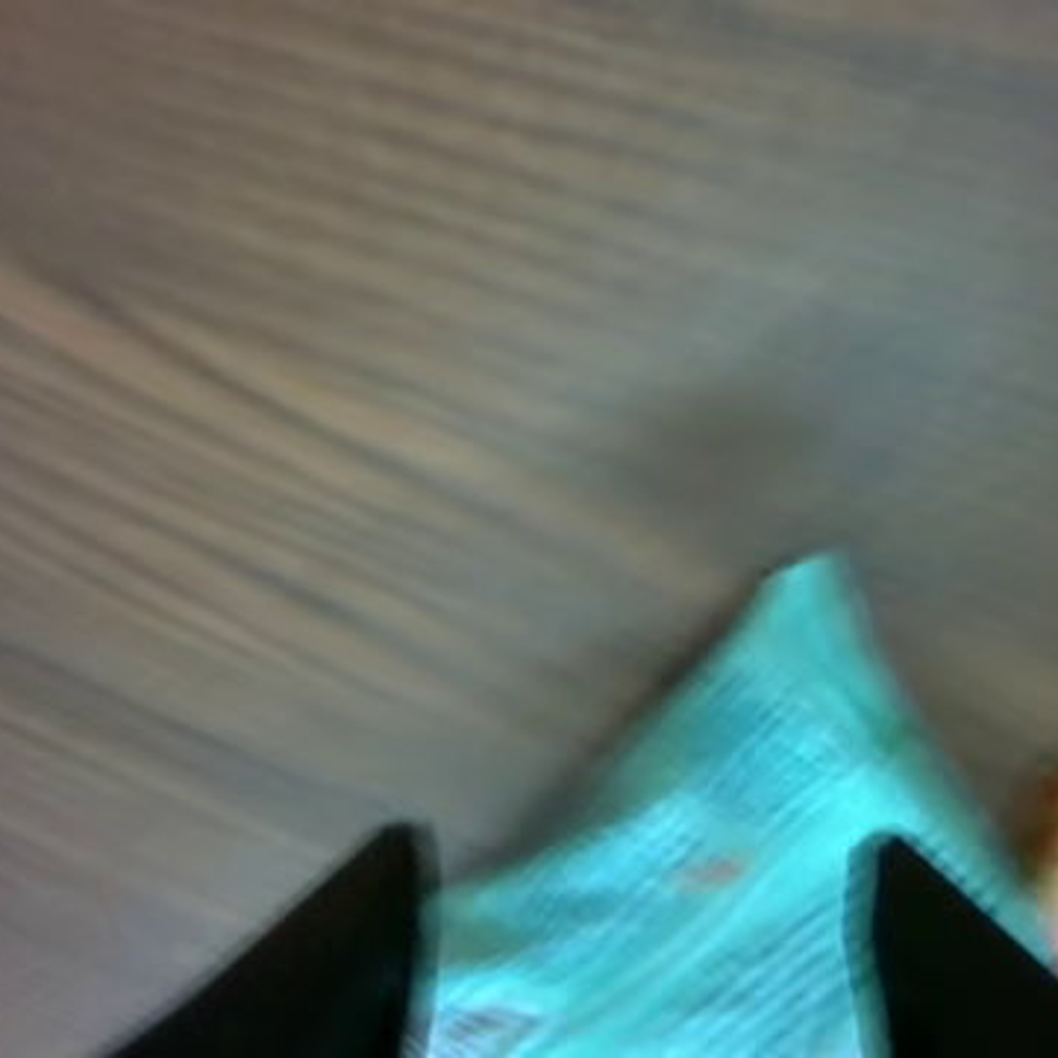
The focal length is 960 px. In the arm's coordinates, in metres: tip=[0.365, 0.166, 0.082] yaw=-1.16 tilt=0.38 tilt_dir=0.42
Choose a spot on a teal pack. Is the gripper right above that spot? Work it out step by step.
Teal pack: pixel (656, 941)
Where the gripper would land: (657, 684)
Error right in the image ≈ 0.000 m
Error up in the image ≈ -0.048 m
Image right, in the arm's axes = (cos(yaw), sin(yaw)) = (cos(-1.16), sin(-1.16)) = (0.399, -0.917)
Image up, in the arm's axes = (-sin(yaw), cos(yaw)) = (0.917, 0.399)
Move = error right * image right + error up * image up = 0.000 * (0.399, -0.917) + (-0.048) * (0.917, 0.399) = (-0.044, -0.019) m
Goal = tip + move = (0.365, 0.166) + (-0.044, -0.019) = (0.321, 0.147) m
Length of the move = sqrt((-0.044)^2 + (-0.019)^2) = 0.048 m
Lined up (within 0.02 m)? 0.048 >= 0.02, so no
